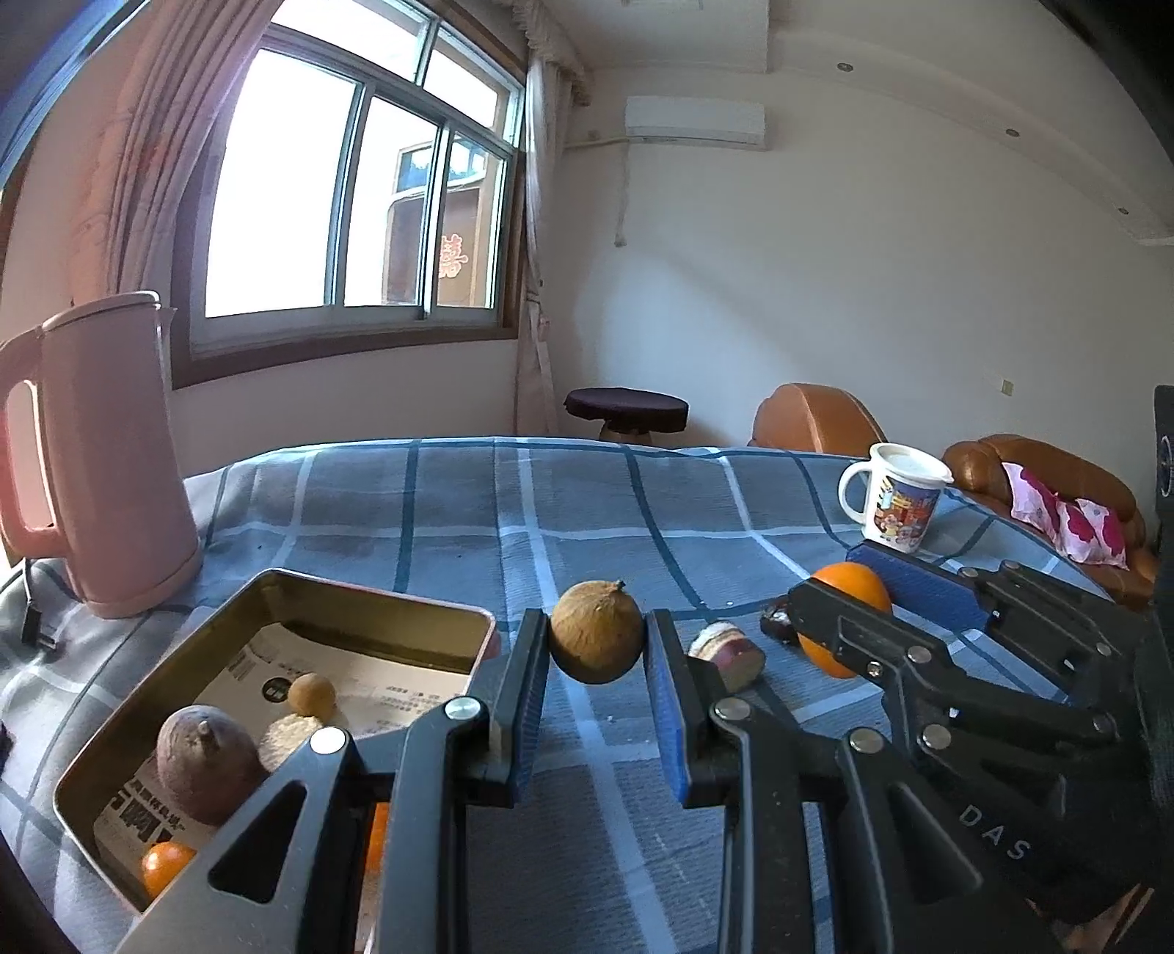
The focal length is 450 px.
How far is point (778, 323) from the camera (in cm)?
222.0
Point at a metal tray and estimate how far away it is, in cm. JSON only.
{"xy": [397, 627], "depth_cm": 21.9}
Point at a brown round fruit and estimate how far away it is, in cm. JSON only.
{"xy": [596, 627], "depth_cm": 10.8}
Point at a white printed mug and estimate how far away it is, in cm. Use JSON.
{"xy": [907, 478], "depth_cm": 36.6}
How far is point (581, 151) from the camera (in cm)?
211.6
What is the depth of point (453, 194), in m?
1.667
